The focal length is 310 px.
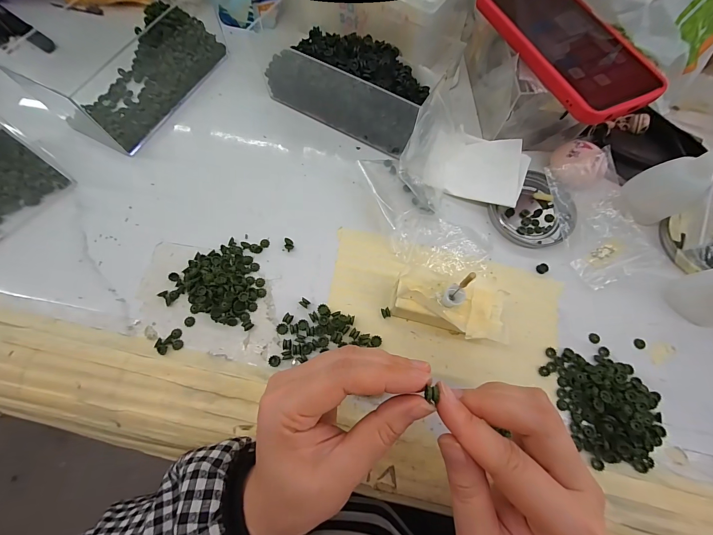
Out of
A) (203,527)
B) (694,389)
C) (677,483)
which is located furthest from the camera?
(694,389)

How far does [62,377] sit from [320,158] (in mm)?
283

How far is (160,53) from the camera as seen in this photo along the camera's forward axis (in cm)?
33.5

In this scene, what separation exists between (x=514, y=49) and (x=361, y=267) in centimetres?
22.8

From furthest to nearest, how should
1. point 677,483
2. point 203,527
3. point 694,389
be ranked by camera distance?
point 694,389 → point 677,483 → point 203,527

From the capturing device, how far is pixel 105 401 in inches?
8.93

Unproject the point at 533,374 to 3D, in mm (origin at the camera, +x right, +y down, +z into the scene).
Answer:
(142, 86, 246)

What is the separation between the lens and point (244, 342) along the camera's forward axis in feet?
0.823

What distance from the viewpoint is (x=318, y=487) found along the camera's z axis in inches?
6.03

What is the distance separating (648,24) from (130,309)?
52.0cm

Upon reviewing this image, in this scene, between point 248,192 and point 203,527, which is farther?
point 248,192

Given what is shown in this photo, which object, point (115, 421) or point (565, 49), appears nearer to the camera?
point (115, 421)

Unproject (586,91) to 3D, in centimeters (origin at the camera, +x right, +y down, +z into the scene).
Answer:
(18.0, -13.7, 24.0)

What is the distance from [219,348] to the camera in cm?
25.0

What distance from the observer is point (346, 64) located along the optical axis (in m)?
0.289

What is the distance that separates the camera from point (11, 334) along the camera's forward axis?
24.5 centimetres

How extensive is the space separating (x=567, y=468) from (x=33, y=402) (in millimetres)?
354

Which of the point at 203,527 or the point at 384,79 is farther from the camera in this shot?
the point at 384,79

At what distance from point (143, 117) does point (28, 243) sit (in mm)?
158

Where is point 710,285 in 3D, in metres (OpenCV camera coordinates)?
(0.278, 0.014, 0.240)

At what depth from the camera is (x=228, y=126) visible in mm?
323

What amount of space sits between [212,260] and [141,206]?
9.8 centimetres

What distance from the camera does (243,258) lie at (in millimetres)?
272
